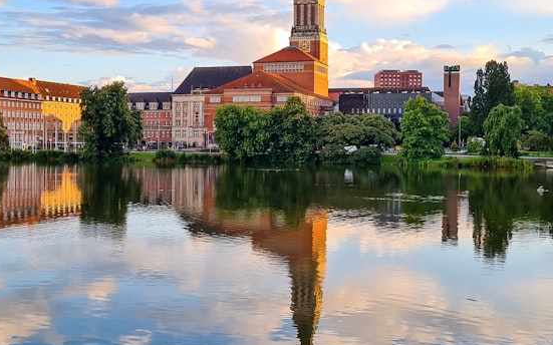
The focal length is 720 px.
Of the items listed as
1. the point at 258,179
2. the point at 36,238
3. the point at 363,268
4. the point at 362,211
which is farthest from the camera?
the point at 258,179

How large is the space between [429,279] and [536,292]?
11.1 feet

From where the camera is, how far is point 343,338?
17740 millimetres

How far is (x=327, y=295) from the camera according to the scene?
2219cm

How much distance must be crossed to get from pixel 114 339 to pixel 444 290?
1108cm

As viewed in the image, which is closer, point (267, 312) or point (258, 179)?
point (267, 312)

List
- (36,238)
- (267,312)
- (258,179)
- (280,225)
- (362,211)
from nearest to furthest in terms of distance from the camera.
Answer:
(267,312)
(36,238)
(280,225)
(362,211)
(258,179)

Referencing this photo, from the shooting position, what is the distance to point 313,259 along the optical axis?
28.3 meters

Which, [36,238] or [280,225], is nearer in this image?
[36,238]

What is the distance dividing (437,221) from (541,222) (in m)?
5.60

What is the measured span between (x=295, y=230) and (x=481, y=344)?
19.3m

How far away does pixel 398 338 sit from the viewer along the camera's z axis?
1785 cm

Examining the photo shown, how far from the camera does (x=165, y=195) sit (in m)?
56.3

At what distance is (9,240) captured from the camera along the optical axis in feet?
102

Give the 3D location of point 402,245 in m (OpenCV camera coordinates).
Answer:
(5.51, 3.18, 32.26)

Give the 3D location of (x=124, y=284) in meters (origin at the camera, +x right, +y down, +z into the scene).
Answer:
(-4.85, 3.58, 22.80)

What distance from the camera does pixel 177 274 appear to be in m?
24.6

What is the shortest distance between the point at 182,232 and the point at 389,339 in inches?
753

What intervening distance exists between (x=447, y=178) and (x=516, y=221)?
38.1 metres

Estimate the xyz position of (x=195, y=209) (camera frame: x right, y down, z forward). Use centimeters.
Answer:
(-529, 238, 4648)

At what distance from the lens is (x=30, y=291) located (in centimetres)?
2146

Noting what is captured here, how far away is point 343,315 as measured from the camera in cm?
1984

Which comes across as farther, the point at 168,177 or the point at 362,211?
the point at 168,177
